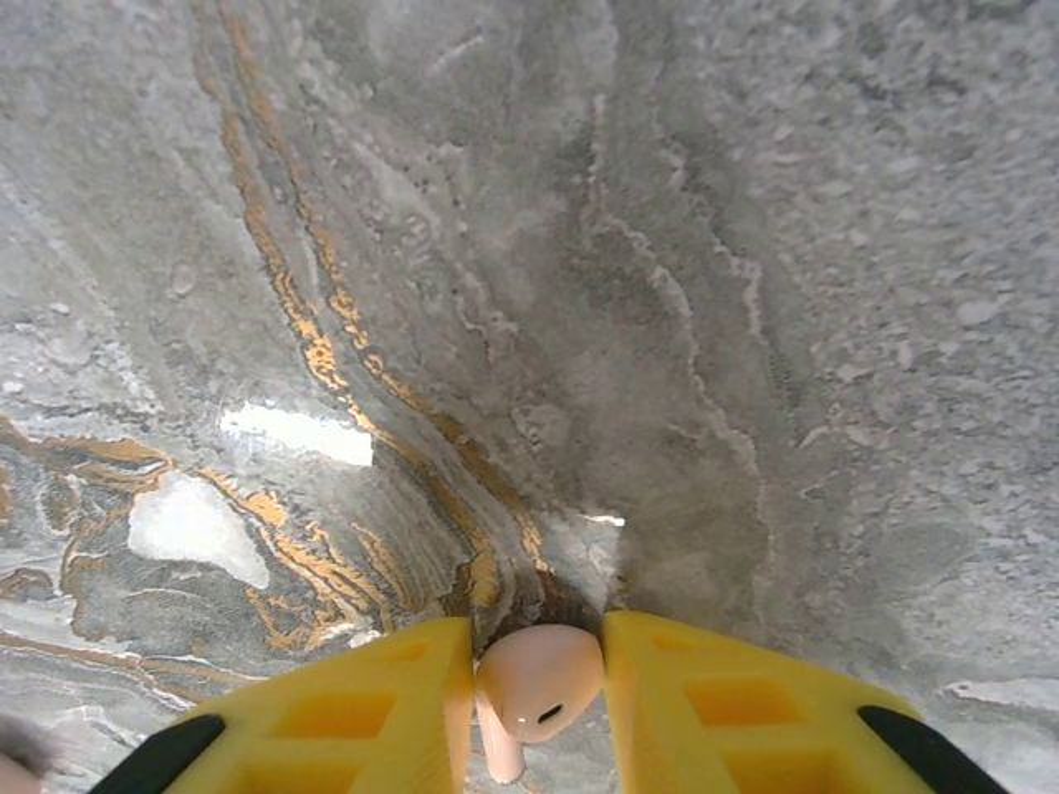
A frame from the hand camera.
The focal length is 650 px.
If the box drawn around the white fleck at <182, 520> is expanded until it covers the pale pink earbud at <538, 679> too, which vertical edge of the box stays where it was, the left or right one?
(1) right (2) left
2
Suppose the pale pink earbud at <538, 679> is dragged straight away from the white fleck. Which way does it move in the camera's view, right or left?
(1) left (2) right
2
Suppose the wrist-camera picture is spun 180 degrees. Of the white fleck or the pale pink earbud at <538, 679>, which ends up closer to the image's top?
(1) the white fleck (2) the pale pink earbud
2
